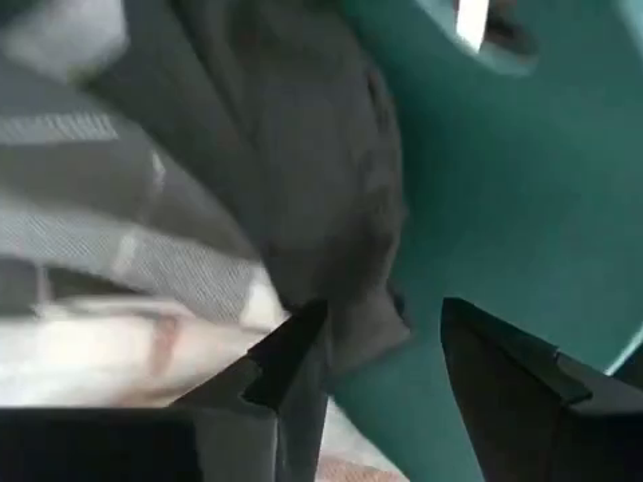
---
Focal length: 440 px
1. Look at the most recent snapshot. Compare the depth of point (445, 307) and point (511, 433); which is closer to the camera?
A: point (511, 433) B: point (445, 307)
A
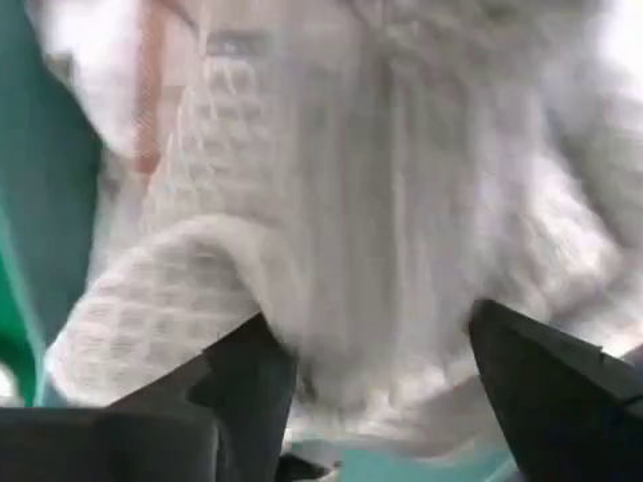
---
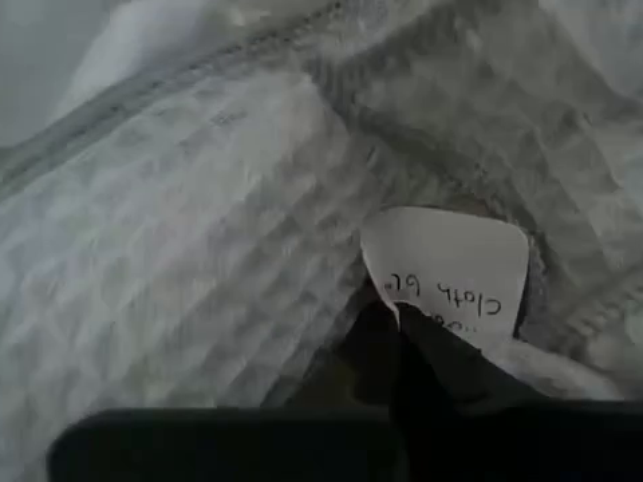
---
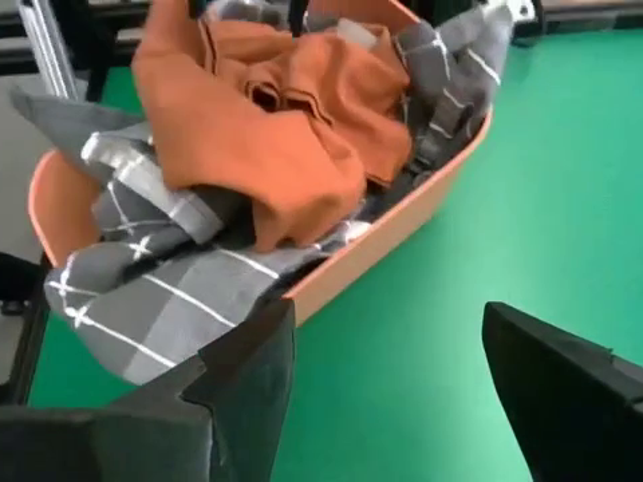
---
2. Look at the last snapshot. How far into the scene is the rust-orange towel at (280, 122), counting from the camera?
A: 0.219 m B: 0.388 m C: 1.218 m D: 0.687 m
A
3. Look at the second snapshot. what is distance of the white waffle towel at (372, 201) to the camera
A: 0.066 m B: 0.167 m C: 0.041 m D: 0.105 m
D
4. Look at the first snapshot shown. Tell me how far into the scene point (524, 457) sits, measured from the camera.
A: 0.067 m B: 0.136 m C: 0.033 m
A
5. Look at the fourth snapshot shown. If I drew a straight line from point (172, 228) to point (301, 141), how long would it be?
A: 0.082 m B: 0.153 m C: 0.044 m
A
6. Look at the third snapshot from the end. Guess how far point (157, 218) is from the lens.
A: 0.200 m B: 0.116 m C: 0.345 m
B
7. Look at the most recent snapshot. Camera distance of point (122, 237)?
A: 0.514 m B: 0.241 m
B
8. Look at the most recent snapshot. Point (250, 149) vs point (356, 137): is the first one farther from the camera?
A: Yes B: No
B
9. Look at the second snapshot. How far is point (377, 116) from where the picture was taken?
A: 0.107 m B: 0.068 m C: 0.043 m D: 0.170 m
A
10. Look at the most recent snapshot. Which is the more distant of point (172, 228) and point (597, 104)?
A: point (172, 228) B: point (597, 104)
B
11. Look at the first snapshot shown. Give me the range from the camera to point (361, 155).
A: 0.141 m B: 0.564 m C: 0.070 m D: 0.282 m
A
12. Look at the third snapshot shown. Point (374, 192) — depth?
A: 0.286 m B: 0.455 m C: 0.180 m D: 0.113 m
D
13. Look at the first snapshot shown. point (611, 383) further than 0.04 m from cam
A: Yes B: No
A
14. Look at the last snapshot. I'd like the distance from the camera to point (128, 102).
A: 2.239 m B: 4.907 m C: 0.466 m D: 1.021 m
C
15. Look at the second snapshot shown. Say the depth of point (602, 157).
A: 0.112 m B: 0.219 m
A
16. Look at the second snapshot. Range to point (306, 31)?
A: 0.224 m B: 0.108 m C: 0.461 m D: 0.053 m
B
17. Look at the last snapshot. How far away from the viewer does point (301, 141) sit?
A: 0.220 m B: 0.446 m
A
